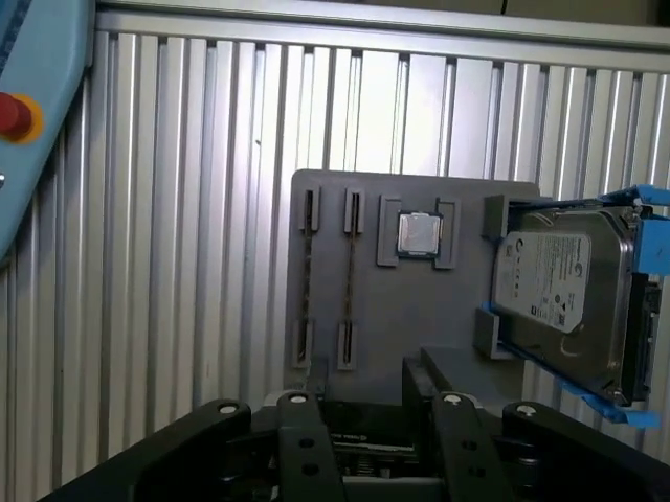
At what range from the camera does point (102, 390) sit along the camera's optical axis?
358mm

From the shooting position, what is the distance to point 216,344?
355mm

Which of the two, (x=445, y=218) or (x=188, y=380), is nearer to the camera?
(x=445, y=218)

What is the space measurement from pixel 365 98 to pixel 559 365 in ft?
0.796

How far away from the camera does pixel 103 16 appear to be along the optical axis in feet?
1.081

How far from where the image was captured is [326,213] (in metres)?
0.337

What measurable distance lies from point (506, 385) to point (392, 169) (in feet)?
0.688

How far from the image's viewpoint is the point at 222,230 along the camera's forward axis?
0.348 metres

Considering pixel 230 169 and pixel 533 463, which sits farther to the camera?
pixel 230 169

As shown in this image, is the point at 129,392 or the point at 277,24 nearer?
the point at 277,24

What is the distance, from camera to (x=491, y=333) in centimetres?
31.5

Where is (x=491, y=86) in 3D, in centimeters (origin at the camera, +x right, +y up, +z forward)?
(12.9, 14.1, 34.1)

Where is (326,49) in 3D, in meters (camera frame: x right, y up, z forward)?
(-0.008, 0.169, 0.336)

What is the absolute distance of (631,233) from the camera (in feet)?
0.650

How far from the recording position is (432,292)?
34.5cm

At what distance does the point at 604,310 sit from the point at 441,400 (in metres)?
0.148

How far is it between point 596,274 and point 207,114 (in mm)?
301

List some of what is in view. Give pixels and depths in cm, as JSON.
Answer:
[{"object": "holder", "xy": [366, 315], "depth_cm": 34.6}, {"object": "small square silver chip", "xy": [419, 235], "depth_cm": 33.1}]
